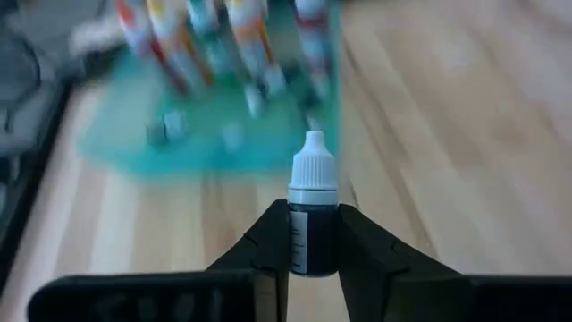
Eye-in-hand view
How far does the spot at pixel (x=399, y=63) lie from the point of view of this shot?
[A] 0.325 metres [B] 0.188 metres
A
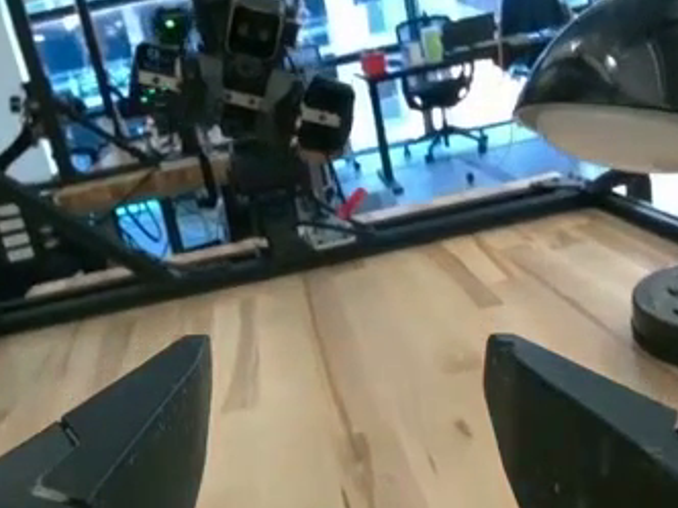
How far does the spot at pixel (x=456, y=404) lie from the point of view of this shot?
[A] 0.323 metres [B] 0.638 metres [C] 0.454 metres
C
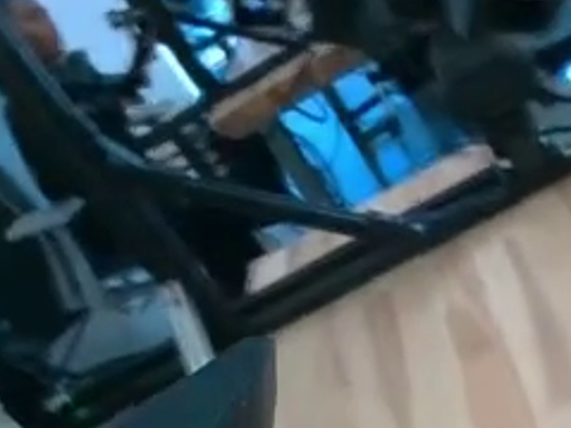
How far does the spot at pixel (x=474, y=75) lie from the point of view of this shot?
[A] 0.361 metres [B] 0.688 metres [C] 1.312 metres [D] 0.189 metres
B
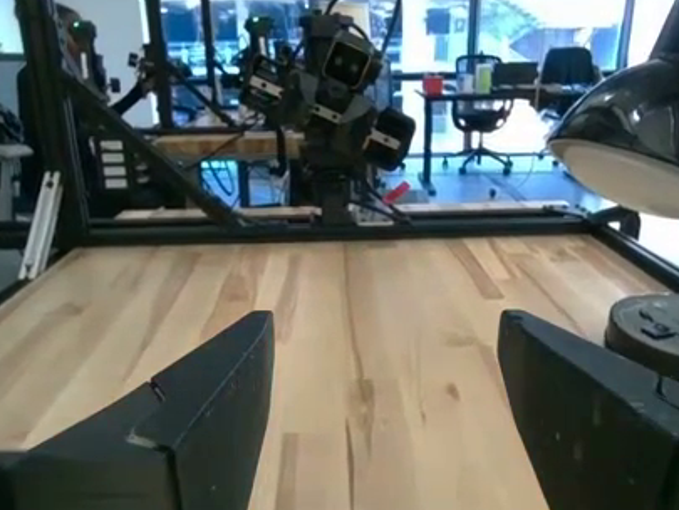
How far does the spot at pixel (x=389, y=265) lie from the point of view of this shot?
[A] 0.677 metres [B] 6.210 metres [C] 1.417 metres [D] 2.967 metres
A
